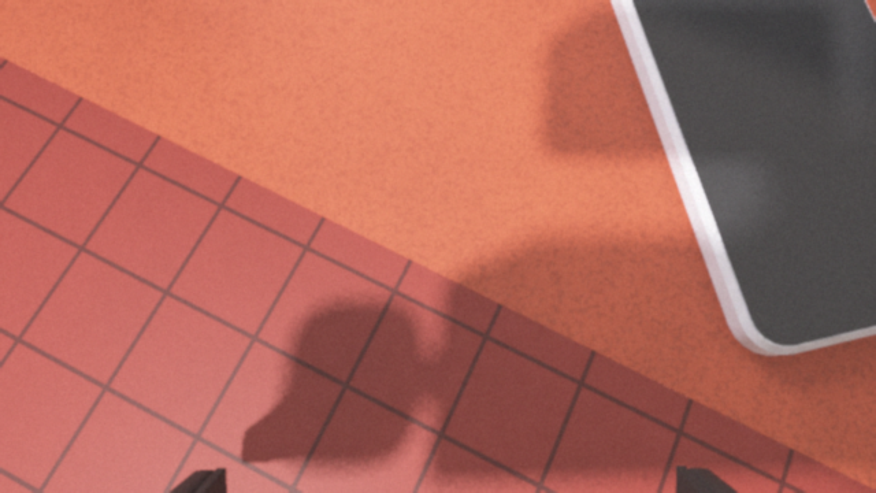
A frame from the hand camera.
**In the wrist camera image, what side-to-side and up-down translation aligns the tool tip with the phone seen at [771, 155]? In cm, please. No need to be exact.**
9 cm to the right, then 7 cm up

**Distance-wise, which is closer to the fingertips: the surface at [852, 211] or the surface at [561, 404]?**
the surface at [561, 404]

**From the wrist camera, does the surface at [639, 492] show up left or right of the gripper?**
right

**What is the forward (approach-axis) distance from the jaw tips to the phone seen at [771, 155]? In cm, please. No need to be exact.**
3 cm

